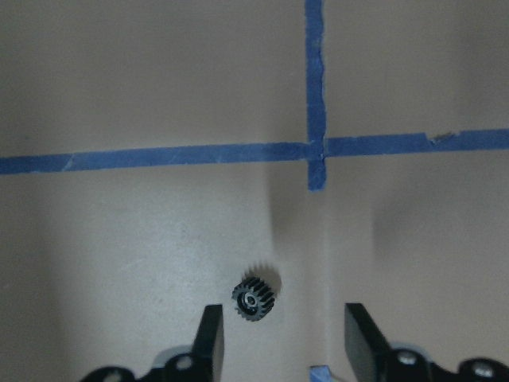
Prompt: Do you know how wide the small black bearing gear is?
Response: 0.9 inches

Prompt: Camera-to-small black bearing gear range?
Response: 8.0 inches

